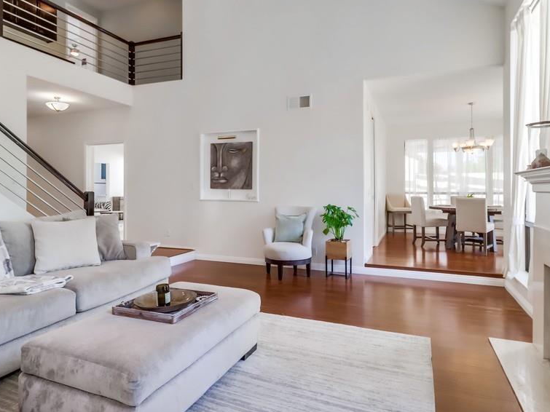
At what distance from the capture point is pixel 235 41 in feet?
18.3

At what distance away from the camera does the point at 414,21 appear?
15.1 feet

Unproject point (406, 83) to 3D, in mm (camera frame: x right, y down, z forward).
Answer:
(1828, -1717, 5056)

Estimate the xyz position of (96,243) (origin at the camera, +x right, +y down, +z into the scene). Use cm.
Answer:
(-166, 35, 340)

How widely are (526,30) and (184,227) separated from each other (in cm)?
518

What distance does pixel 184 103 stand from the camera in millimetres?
6001

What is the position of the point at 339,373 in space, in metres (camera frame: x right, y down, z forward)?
(0.40, 1.05, 2.32)

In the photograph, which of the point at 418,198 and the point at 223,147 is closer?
the point at 223,147

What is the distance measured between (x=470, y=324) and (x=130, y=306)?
9.20 feet

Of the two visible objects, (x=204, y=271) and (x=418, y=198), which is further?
(x=418, y=198)

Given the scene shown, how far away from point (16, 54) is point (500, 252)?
7752mm

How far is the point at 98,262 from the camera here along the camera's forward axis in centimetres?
333

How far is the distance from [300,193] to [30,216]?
328 centimetres

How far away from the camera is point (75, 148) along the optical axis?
693 centimetres

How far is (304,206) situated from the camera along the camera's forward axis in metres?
5.25

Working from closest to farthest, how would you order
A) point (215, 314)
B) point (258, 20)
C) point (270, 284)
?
point (215, 314) → point (270, 284) → point (258, 20)

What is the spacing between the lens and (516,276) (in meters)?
3.89

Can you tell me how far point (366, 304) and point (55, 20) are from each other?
7.79 m

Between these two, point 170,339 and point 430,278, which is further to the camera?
point 430,278

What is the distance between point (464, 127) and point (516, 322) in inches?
246

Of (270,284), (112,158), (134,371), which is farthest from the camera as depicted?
(112,158)

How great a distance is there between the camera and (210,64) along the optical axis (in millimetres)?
5778

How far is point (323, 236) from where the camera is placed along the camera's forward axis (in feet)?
17.1
